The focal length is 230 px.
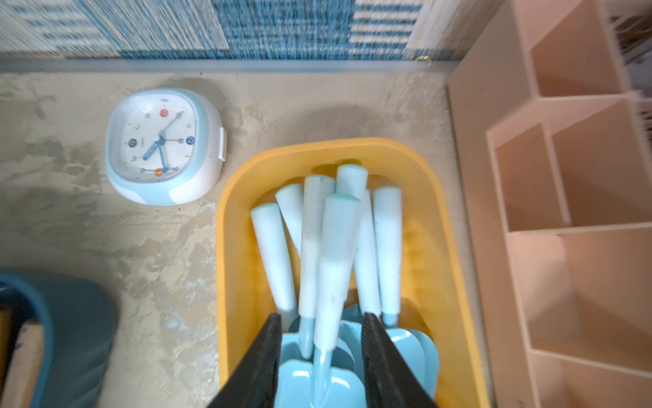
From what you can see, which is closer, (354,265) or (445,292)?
(445,292)

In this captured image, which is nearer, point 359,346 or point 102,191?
point 359,346

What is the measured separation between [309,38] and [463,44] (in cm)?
18.3

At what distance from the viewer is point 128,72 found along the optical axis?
0.267m

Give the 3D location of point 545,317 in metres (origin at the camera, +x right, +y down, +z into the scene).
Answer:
(0.185, 0.089, 0.189)

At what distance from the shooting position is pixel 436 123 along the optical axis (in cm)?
25.2

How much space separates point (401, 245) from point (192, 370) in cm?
21.3

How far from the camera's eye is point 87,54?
0.893ft

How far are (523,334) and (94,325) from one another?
0.328 meters

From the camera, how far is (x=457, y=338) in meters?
0.159

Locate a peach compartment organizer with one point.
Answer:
(564, 177)

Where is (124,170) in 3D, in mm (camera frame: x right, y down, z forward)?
(-173, -25, 199)

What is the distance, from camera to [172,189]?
19.8cm

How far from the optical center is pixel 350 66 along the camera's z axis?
0.282m

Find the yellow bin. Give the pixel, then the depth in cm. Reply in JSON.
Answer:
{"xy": [226, 265], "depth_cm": 15.8}

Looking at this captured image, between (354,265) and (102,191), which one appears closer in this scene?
(354,265)

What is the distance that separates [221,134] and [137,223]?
0.116m

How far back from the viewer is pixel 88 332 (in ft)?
0.571

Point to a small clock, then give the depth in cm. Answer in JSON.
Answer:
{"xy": [164, 147], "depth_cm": 20.9}

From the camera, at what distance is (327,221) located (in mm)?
165
